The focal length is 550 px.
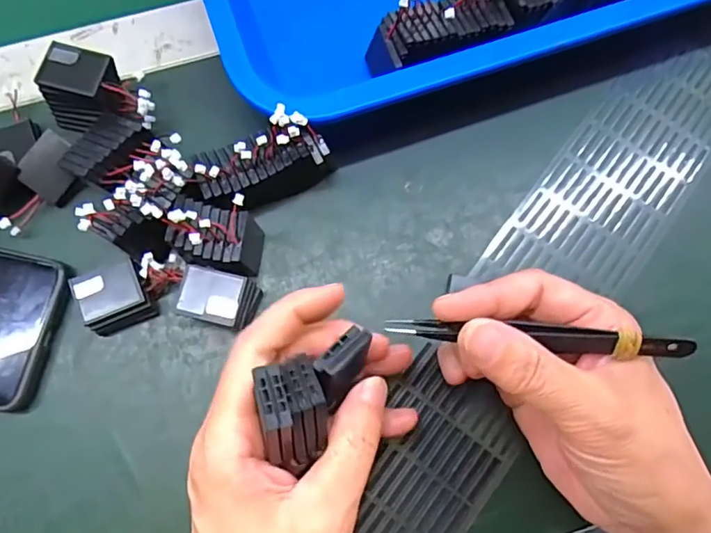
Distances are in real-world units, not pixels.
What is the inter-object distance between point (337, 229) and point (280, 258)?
1.38 inches

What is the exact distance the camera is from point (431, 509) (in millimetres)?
263

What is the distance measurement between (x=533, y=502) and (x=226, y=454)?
155mm

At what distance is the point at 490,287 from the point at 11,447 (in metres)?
0.241

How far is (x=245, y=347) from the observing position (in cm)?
21.0

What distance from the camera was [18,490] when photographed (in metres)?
0.262

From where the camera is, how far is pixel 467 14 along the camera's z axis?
28.8 centimetres

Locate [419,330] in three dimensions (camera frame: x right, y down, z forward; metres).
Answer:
(0.026, 0.026, 0.219)

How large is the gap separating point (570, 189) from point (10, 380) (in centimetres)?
30.4

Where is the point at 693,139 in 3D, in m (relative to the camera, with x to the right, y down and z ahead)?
(0.192, -0.072, 0.310)

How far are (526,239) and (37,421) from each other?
26.8cm

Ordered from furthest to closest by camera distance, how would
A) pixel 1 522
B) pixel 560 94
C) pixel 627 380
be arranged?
pixel 560 94
pixel 1 522
pixel 627 380

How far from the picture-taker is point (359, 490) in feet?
0.671

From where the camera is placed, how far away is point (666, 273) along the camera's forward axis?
288 millimetres

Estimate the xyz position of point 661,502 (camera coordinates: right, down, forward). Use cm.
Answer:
(11.3, 8.7, 20.1)

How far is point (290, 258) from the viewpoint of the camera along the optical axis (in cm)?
29.1

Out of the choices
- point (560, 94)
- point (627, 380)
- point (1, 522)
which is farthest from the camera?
point (560, 94)

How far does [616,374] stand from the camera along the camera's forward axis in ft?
0.704

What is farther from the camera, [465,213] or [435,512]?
[465,213]

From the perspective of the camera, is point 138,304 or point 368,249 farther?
point 368,249

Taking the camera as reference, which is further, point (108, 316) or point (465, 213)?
point (465, 213)

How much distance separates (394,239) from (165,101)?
155mm

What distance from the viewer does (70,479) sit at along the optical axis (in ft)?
0.865
